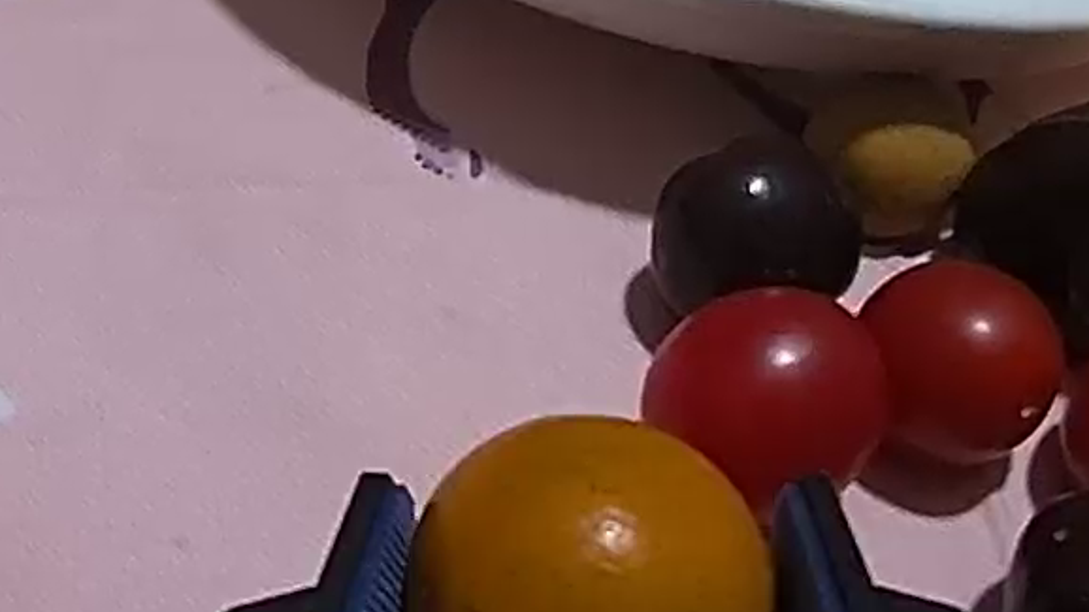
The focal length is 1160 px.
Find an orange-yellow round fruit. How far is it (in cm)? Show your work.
Position in the image: (590, 577)
Edges: (409, 595), (773, 595)
Size in pixels = 773 - 409 = 364 px
Actual size ≈ 3.5 cm
Distance = focal length × actual size / size in pixels = 1160 × 3.5 / 364 = 11.2 cm
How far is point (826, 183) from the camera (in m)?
0.168
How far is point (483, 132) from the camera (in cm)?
19.8
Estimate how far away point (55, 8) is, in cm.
20.4
